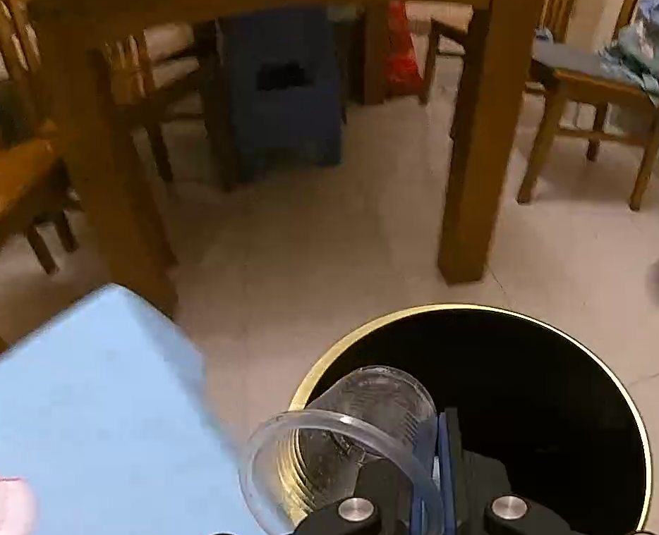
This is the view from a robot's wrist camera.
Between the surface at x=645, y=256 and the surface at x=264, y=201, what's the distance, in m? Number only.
1.140
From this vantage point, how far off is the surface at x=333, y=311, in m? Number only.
0.934
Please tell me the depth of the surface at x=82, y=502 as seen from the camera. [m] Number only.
0.195
